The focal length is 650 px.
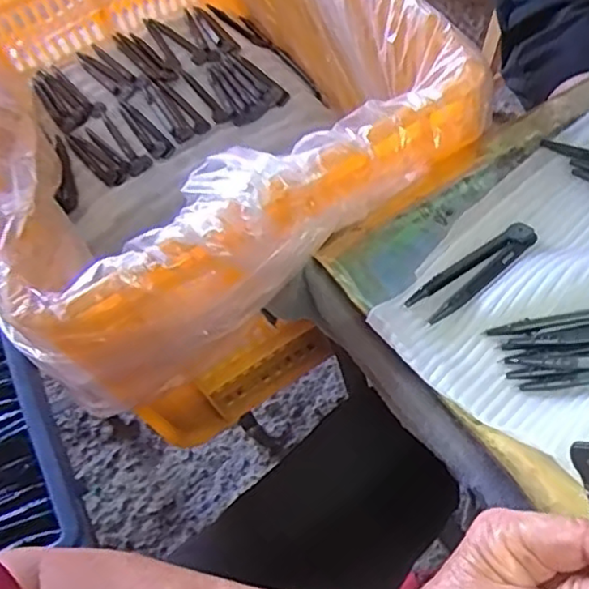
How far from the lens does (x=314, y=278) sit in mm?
426

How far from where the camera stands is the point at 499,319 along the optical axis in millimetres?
370

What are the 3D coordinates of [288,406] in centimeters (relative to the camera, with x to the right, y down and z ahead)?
(-0.1, 16.5, 95.2)

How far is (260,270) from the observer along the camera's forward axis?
420 millimetres

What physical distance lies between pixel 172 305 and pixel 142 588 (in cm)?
18.1

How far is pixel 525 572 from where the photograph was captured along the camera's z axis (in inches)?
9.32

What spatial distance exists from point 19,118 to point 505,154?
340mm

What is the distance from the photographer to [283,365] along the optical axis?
616mm

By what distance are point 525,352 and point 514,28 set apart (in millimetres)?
526

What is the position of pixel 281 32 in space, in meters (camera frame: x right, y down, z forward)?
(-0.006, -0.277, 0.717)

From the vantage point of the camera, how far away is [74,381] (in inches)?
18.19

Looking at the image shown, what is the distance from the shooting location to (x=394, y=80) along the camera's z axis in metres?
0.514

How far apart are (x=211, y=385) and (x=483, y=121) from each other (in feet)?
0.990

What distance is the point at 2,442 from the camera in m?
0.611

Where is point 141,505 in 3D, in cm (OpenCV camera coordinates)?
(-19.4, 28.4, 89.8)

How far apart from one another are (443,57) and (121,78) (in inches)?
15.77

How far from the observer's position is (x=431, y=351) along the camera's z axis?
0.360 metres
